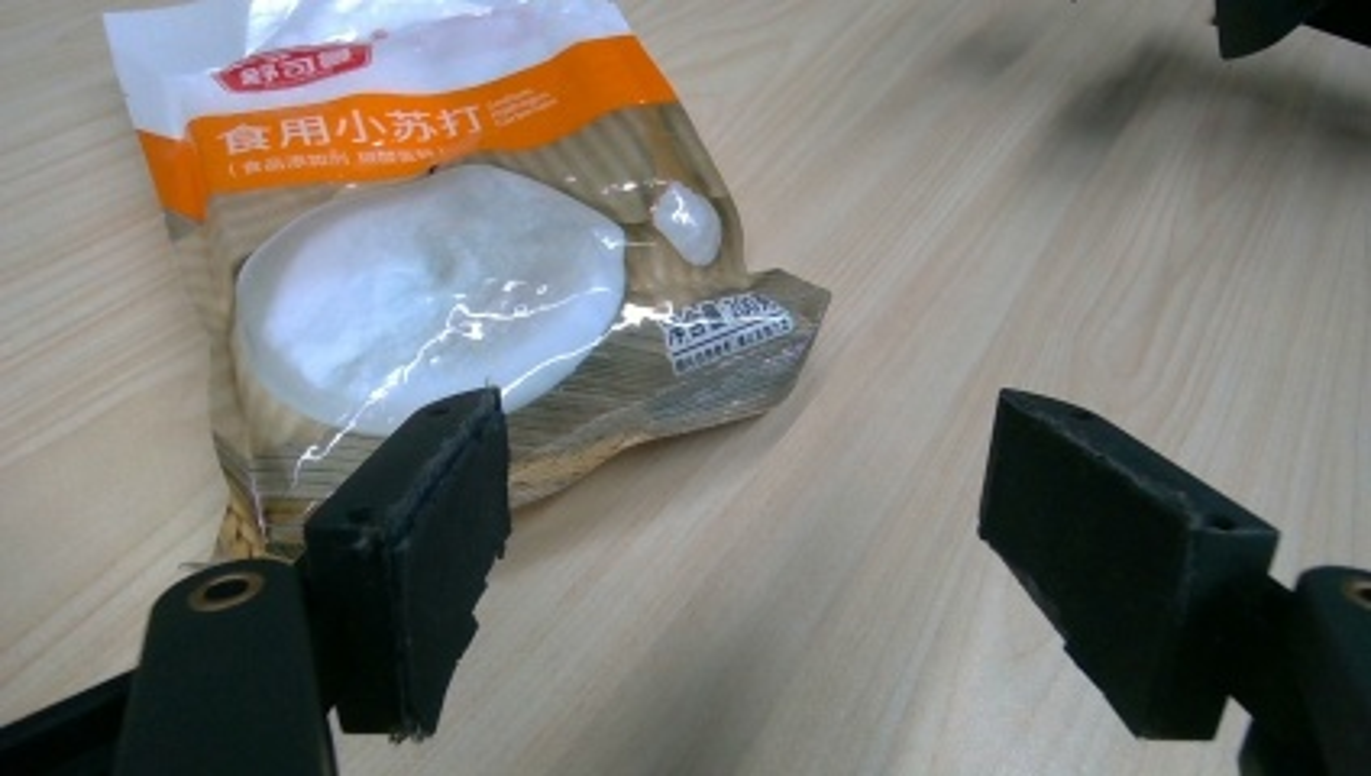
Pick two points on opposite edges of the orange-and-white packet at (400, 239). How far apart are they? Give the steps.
True size ~ 14.0 cm
Opposite edges: (190, 286), (717, 170)
Apparent size = sqrt((717 - 190)**2 + (286 - 170)**2) = 540 px
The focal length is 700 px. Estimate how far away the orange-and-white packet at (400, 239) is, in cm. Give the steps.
Depth = focal length * true size / apparent size = 700 * 14.0 / 540 = 18.1 cm
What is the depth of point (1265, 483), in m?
0.181
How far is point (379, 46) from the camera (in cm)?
22.1
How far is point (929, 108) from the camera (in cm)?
27.0
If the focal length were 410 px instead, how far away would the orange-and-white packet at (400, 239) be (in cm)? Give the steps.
Depth = focal length * true size / apparent size = 410 * 14.0 / 540 = 10.6 cm
